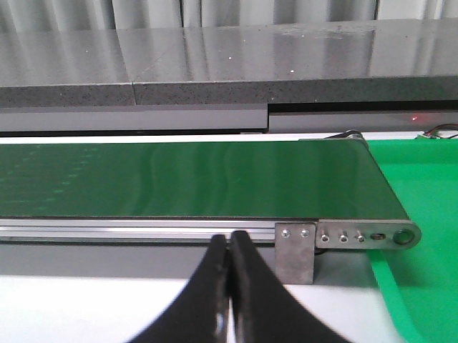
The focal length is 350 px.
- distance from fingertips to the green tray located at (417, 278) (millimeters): 269
